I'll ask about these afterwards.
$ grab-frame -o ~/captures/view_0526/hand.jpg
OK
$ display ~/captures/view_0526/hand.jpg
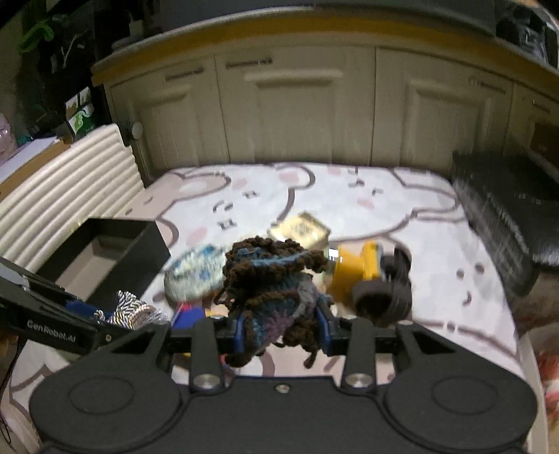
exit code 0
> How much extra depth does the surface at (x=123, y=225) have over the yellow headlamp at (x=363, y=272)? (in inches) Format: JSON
{"value_in": 3.4}
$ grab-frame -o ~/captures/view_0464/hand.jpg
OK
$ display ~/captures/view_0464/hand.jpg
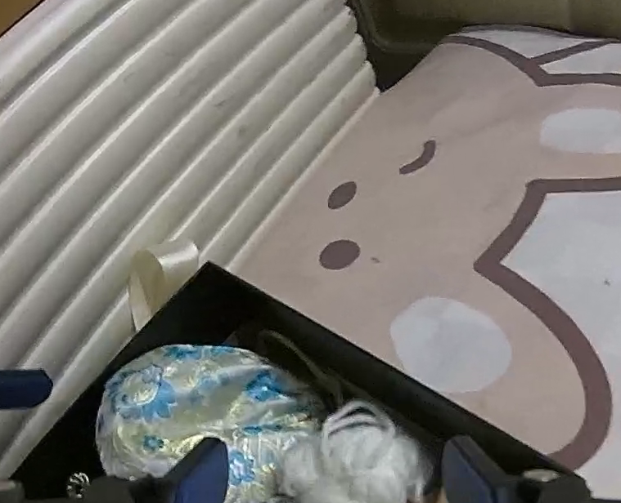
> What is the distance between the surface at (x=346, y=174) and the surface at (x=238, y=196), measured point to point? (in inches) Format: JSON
{"value_in": 2.9}
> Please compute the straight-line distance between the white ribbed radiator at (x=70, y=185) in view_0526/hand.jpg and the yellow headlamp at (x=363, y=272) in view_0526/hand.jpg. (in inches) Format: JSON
{"value_in": 21.6}
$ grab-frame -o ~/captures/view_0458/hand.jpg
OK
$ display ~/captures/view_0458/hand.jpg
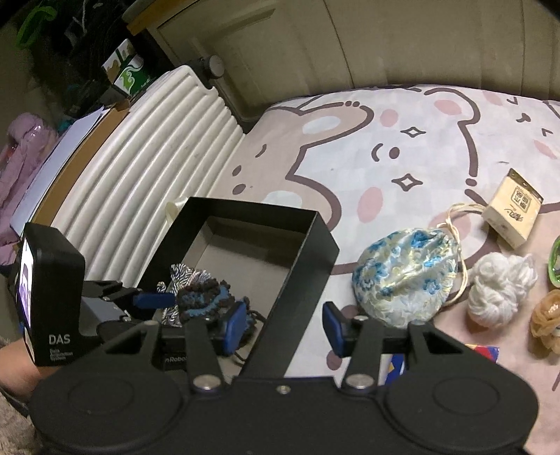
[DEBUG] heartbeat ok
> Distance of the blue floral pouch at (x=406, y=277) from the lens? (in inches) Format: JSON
{"value_in": 7.8}
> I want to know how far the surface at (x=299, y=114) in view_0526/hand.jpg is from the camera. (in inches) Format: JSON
{"value_in": 20.9}
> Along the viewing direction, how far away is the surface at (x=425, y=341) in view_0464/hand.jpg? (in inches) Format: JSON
{"value_in": 11.4}
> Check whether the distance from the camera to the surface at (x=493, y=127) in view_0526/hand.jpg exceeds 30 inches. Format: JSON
{"value": false}
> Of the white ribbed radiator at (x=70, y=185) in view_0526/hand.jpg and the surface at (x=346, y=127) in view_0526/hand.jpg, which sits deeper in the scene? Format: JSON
{"value": "surface at (x=346, y=127) in view_0526/hand.jpg"}
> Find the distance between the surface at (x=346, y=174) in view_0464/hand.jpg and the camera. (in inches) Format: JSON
{"value_in": 15.9}
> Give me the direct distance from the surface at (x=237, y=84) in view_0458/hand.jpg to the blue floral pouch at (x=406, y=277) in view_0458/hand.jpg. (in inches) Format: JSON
{"value_in": 20.8}
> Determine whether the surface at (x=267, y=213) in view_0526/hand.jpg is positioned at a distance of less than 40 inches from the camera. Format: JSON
{"value": true}
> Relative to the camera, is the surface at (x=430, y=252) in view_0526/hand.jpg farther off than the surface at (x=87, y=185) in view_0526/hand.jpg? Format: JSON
{"value": false}
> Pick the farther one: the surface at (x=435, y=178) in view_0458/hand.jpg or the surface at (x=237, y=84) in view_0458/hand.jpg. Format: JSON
{"value": "surface at (x=237, y=84) in view_0458/hand.jpg"}
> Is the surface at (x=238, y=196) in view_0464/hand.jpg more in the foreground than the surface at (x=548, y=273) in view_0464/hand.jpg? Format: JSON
{"value": false}
